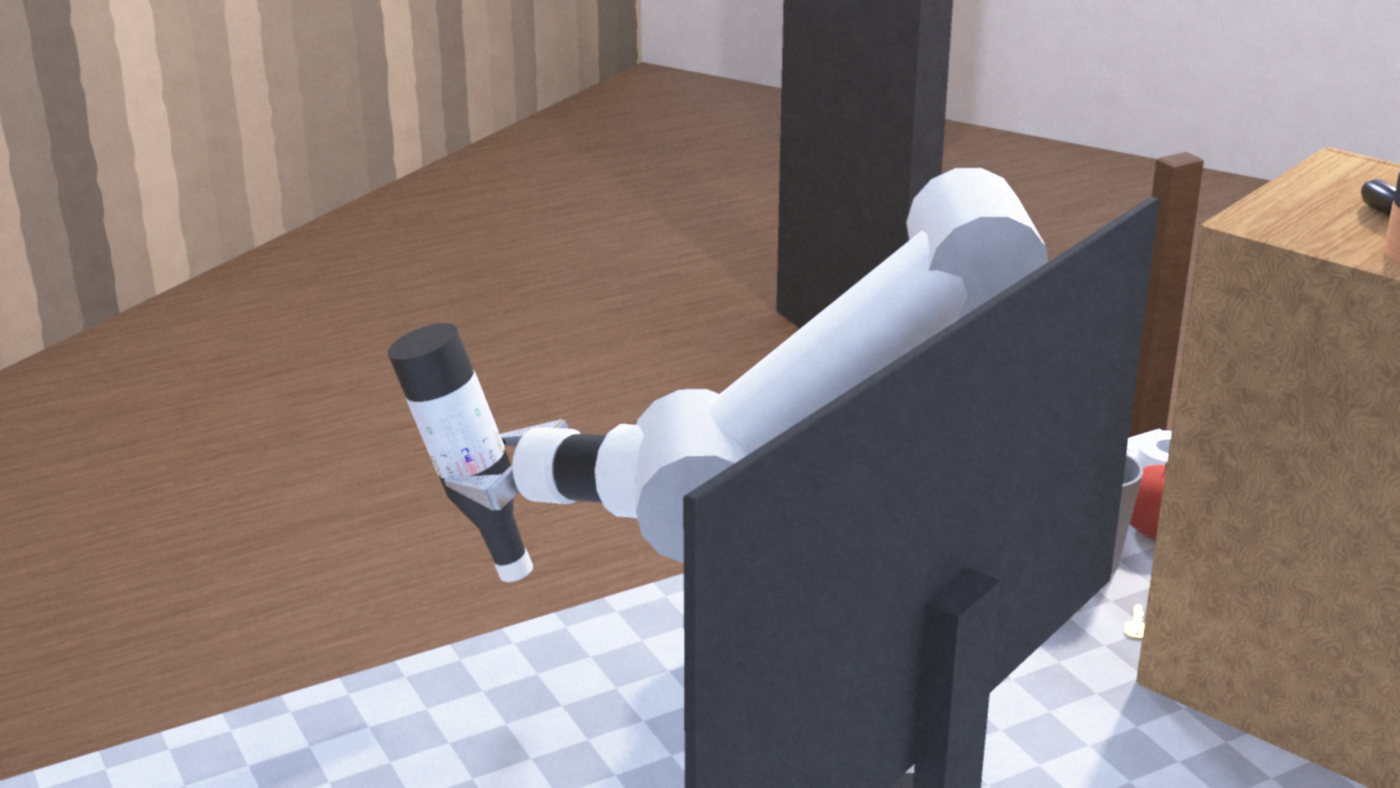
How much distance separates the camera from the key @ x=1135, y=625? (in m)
1.64

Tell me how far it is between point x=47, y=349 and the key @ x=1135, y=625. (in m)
2.85

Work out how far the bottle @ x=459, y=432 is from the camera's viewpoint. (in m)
1.46

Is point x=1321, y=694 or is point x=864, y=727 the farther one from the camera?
point x=1321, y=694

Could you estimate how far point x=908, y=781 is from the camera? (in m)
1.44

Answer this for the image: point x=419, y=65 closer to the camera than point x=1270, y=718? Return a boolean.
false

